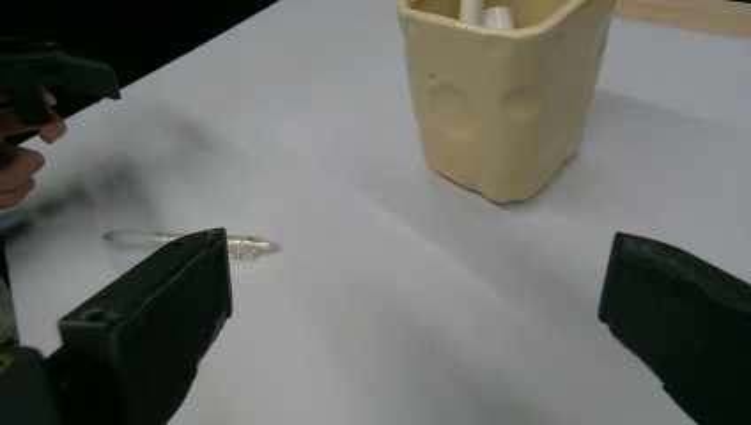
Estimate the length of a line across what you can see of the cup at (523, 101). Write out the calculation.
True size ≈ 9.5 cm
Edges: (413, 101), (590, 101)
Apparent size = 590 − 413 = 177 px
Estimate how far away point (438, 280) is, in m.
0.208
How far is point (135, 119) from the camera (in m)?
0.414
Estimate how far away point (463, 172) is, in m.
0.230
